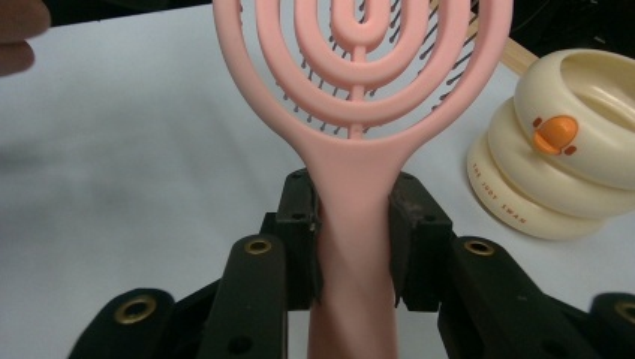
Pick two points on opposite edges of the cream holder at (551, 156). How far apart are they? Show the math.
Real size: about 12.1 cm
Edge pixels: (551, 54), (551, 238)
Apparent size = 238 - 54 = 184 px
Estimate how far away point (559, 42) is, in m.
1.475
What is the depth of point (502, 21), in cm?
8.6
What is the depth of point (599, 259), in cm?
23.2
